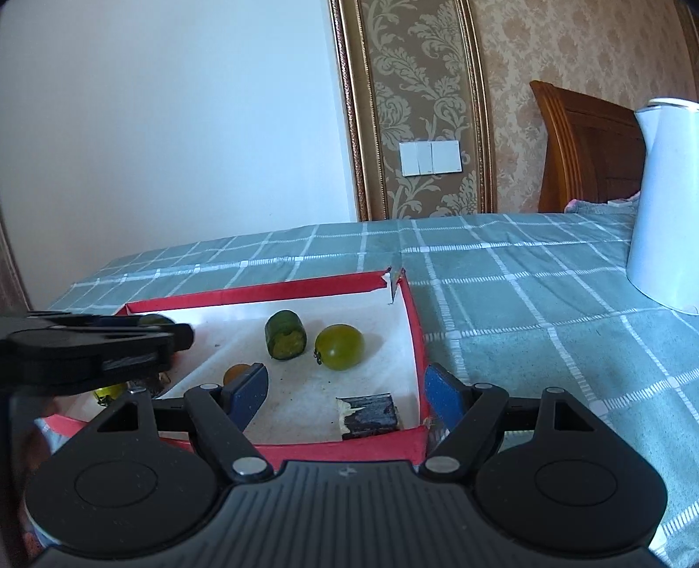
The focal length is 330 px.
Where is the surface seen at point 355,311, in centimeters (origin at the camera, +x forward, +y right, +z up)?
(31.6, 0.6, -2.7)

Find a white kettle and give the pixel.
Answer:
(666,209)

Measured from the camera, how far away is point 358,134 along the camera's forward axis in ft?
2.455

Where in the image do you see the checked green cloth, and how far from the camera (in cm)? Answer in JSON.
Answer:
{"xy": [526, 305], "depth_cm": 29.3}

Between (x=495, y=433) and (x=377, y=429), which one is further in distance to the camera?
(x=377, y=429)

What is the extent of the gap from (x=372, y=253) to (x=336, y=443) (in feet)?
1.134

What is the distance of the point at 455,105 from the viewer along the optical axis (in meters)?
0.768

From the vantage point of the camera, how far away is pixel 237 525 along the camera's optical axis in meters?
0.039

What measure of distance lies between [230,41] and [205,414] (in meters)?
0.954

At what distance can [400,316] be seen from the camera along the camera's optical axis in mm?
291

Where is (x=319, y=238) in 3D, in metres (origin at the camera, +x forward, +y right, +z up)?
(0.562, -0.052, 0.079)

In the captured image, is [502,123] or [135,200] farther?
[502,123]

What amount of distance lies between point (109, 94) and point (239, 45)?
1.355ft

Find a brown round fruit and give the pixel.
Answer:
[236, 374]

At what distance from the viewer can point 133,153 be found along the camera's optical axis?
0.731 meters

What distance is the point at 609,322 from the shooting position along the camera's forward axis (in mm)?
241

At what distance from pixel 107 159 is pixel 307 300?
0.860 meters

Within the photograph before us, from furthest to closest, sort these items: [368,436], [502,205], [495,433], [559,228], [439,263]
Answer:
[502,205] > [559,228] > [439,263] > [368,436] > [495,433]

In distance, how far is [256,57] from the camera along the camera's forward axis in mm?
700

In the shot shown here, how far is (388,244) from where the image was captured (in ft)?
1.616
